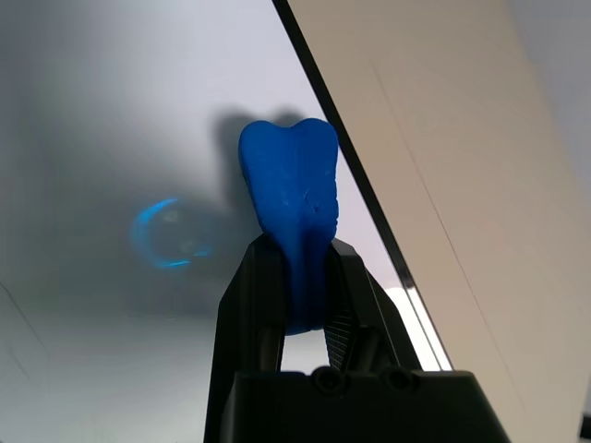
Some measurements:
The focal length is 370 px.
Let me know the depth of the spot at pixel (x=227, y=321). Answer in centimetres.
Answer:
About 8.5 cm.
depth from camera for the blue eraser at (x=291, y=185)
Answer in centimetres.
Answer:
About 11.7 cm.
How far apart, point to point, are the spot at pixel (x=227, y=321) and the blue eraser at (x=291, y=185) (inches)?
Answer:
About 1.9 in.
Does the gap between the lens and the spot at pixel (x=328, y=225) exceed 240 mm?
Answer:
No.
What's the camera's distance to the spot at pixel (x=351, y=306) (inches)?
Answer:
About 3.5 in.
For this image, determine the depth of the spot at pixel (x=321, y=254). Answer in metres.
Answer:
About 0.116 m.
